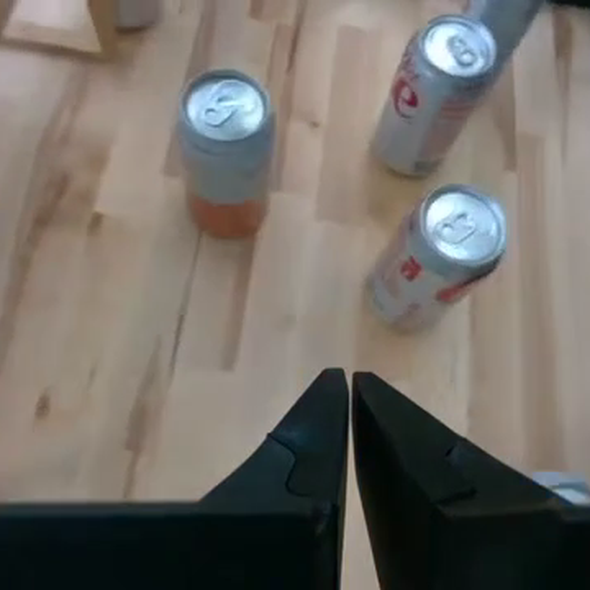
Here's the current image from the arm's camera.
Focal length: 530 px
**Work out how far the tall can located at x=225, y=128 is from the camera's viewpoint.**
31.9 cm

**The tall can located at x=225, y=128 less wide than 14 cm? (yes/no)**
yes

